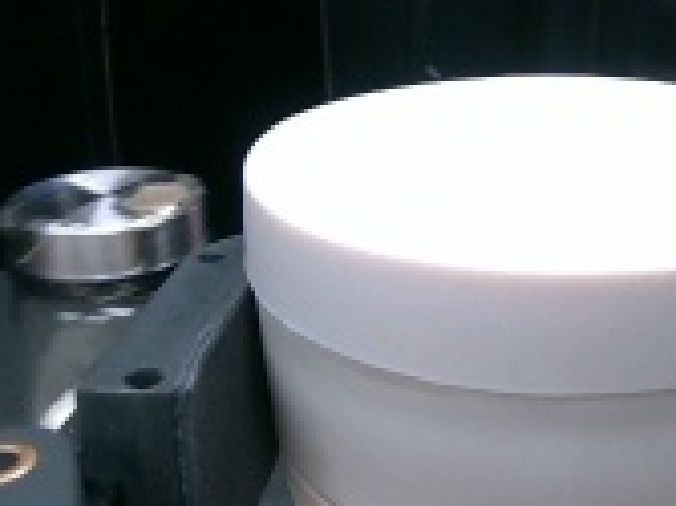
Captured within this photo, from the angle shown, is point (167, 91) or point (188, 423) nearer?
point (188, 423)

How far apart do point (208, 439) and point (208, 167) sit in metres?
1.394

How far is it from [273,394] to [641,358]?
37mm

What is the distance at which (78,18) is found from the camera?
145.6 cm

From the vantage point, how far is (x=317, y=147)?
85 mm

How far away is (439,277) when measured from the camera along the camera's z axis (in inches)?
2.49

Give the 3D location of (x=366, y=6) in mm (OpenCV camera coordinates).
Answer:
(60, -484, 1722)

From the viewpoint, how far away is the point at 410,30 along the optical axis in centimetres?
169.3

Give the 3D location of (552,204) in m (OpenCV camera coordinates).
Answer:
(0.018, -0.004, 0.070)

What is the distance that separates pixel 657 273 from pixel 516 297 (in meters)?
0.010

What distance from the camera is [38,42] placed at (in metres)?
1.470

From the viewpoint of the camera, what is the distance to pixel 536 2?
2.182 m

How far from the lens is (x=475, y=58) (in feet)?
6.503

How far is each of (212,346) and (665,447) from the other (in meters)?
0.038

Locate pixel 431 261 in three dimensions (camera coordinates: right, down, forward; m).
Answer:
(0.007, 0.001, 0.063)

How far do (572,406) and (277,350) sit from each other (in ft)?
0.090

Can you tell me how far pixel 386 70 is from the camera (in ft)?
5.737

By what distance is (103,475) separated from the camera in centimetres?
7.3
